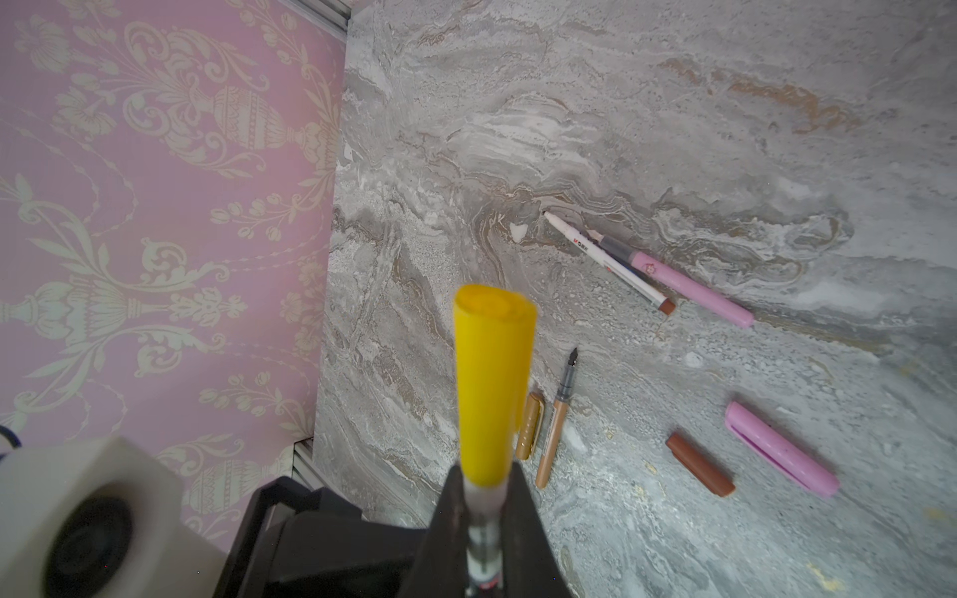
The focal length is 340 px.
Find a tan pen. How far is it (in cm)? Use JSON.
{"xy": [563, 397], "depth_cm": 28.5}
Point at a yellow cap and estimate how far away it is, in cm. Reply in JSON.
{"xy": [486, 445], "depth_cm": 6.2}
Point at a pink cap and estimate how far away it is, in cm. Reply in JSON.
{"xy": [742, 422], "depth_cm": 20.8}
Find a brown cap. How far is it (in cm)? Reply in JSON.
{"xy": [706, 472], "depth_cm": 22.0}
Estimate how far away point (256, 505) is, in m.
0.135
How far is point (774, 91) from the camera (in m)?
0.211
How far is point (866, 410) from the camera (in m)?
0.183
